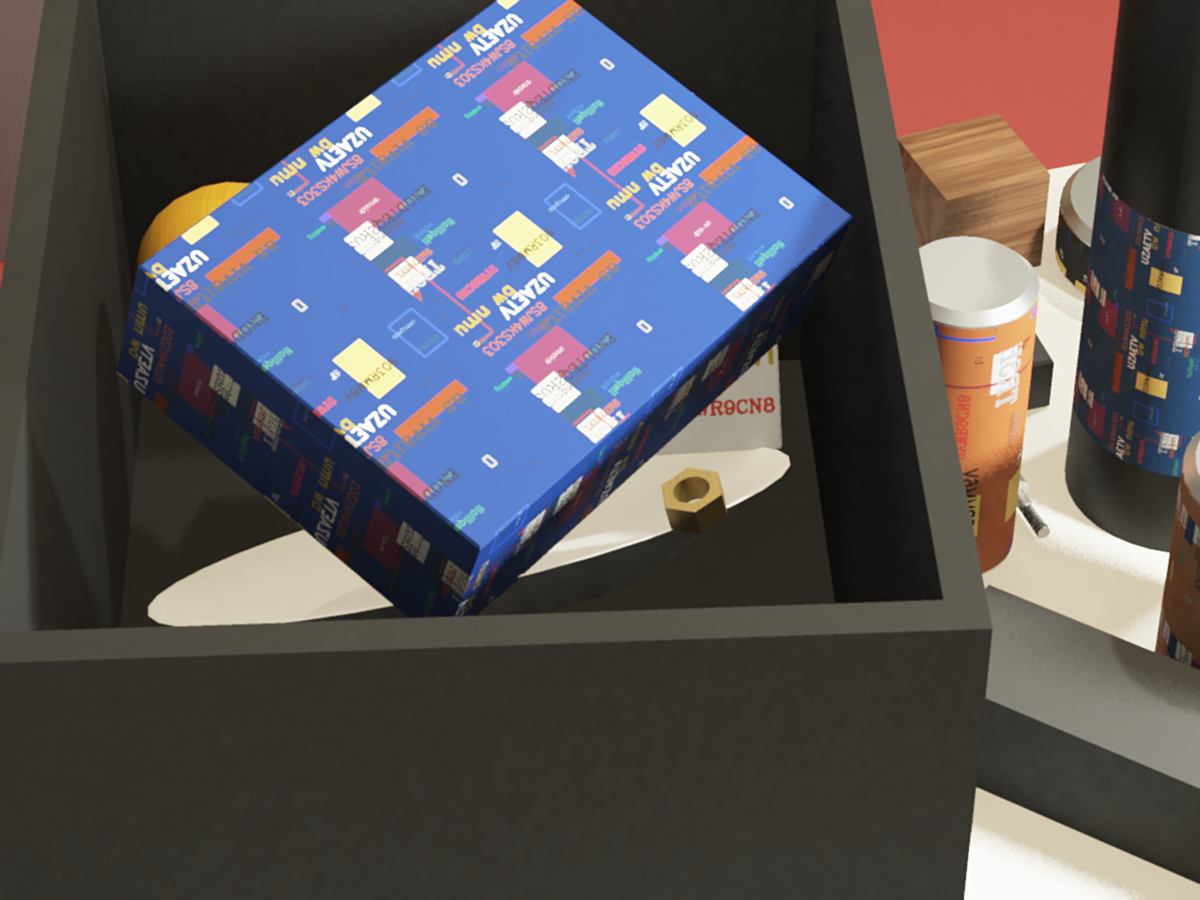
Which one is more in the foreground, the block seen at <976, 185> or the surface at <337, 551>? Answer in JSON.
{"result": "surface at <337, 551>"}
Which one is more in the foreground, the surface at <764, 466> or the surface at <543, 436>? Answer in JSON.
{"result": "surface at <543, 436>"}
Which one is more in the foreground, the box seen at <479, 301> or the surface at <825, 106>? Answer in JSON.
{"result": "box seen at <479, 301>"}
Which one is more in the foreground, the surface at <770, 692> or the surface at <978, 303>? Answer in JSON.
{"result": "surface at <770, 692>"}
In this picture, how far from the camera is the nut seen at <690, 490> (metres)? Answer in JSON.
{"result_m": 1.080}
